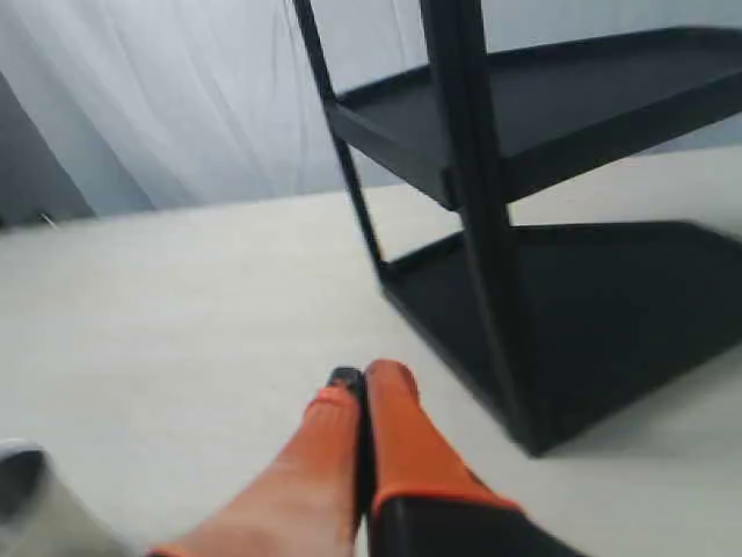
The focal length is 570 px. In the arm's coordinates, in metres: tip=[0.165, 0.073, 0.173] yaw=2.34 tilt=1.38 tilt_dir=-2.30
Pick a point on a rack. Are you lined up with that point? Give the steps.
Rack: at (510, 231)
Going straight down, the gripper lands: below the image
Offset right in the image ≈ 0.051 m
Offset up in the image ≈ 0.147 m
Image right, in the arm's axes = (cos(yaw), sin(yaw)) = (cos(2.34), sin(2.34)) = (-0.696, 0.718)
Image up, in the arm's axes = (-sin(yaw), cos(yaw)) = (-0.718, -0.696)
Move = offset right * image right + offset up * image up = 0.051 * (-0.696, 0.718) + 0.147 * (-0.718, -0.696) = (-0.141, -0.066) m
Target = tip + move = (0.165, 0.073) + (-0.141, -0.066) = (0.024, 0.007) m
Length of the move = sqrt((-0.141)^2 + (-0.066)^2) = 0.156 m
Lined up (within 0.02 m)? 0.156 >= 0.02, so no
